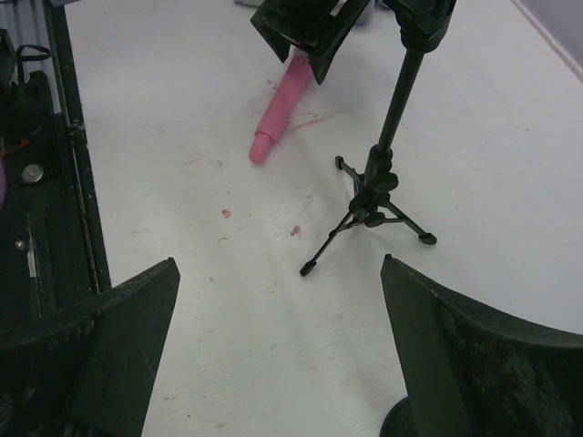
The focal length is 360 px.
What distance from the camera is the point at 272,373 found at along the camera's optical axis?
0.388 metres

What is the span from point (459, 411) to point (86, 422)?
8.7 centimetres

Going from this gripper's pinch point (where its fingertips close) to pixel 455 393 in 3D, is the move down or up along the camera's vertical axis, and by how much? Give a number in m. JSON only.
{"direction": "down", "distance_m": 0.021}

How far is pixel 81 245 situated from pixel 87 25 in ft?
1.310

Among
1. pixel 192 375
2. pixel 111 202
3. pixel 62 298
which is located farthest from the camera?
pixel 111 202

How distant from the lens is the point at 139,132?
51.2 cm

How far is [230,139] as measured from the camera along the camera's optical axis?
50.1 centimetres

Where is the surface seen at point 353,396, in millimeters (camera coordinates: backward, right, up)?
(-376, 63, -186)

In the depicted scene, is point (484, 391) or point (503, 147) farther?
point (503, 147)

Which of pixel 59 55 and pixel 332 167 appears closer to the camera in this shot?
pixel 332 167

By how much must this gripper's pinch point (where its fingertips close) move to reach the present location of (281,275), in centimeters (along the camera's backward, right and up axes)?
(-27.8, -0.8, -4.6)

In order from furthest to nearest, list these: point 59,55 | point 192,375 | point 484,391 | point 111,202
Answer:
point 59,55 → point 111,202 → point 192,375 → point 484,391

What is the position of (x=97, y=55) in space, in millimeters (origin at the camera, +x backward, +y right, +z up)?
(-571, -318, 266)

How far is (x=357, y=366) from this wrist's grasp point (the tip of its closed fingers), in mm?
285

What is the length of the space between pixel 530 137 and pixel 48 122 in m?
0.683

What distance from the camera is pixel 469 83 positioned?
0.523 m

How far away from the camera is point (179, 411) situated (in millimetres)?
377

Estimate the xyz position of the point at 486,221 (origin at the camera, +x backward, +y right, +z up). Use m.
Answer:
(-0.442, 0.240, -0.001)

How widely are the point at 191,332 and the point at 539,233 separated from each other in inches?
17.08

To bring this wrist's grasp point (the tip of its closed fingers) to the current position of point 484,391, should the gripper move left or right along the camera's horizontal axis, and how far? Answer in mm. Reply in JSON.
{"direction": "right", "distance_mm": 44}

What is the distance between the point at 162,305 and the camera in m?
0.131

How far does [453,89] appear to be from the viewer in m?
0.519

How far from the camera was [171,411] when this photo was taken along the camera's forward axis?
1.237 ft

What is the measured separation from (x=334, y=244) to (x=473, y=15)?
0.454 metres

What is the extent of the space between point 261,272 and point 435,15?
328 millimetres

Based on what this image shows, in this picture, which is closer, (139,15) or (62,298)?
(62,298)

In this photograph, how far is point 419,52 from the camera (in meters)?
0.176
